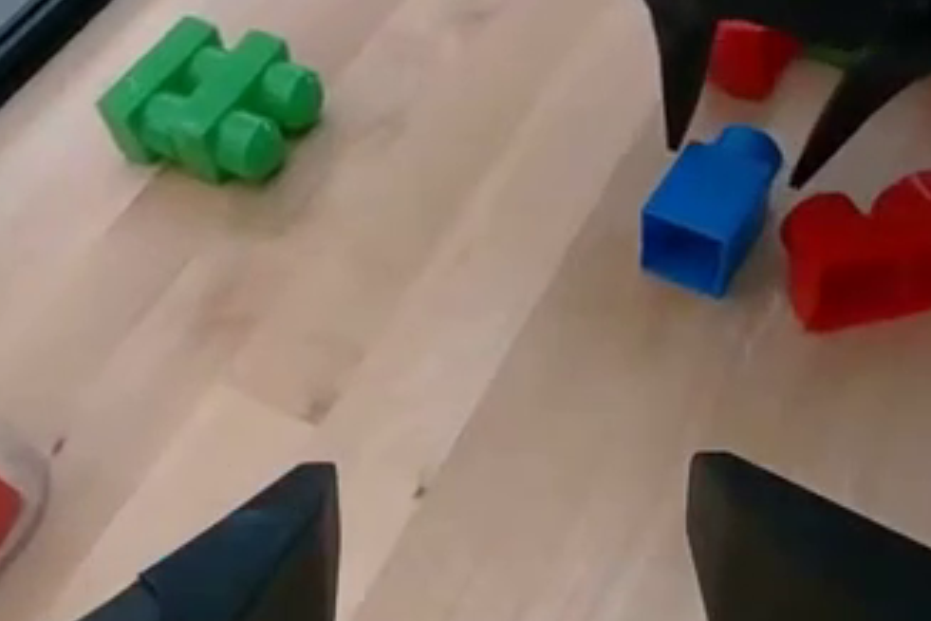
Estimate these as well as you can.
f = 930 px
Input: If the arms must not cross, with one working from the image's left and the other from its right, which object goes to the right arm, the green block near x=203, y=109 or the small blue block near x=704, y=209? Answer in JSON.
Output: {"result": "the small blue block"}
Input: From the camera's view, if the gripper moved a little rightward, would the space between it and the small blue block near x=704, y=209 get larger or smaller? Answer in JSON.
Output: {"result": "smaller"}
Input: Suppose the green block near x=203, y=109 was the goal and the gripper had been traveling to the right as the camera sees it. Has it stopped short or overshot? Answer in JSON.
Output: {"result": "overshot"}
Input: Scanning upward from the bottom edge of the image, which of the small blue block near x=704, y=209 or the green block near x=203, y=109 do you hit first? Answer in JSON.
Output: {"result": "the small blue block"}
